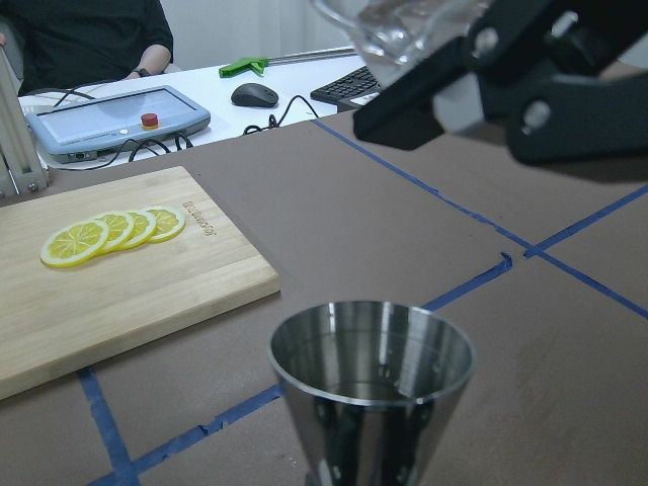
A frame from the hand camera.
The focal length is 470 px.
(1) What is the depth value of pixel (x=113, y=196)?
Solution: About 19.2 inches.
(2) What's the depth of pixel (x=71, y=381) in this frame?
Solution: About 12.7 inches.
(3) How far from the camera would you say pixel (x=454, y=312) is?
Solution: About 15.3 inches.
(4) How much distance separates the camera from pixel (x=203, y=116)?
Solution: About 36.2 inches.
(5) Which is the more faraway one, pixel (x=489, y=152) or pixel (x=337, y=65)?
Solution: Pixel (x=337, y=65).
(6) the depth at pixel (x=516, y=227)?
Solution: About 19.5 inches.
(7) Judging from the image, how far is pixel (x=113, y=196) from pixel (x=71, y=381)?
Solution: About 8.8 inches.
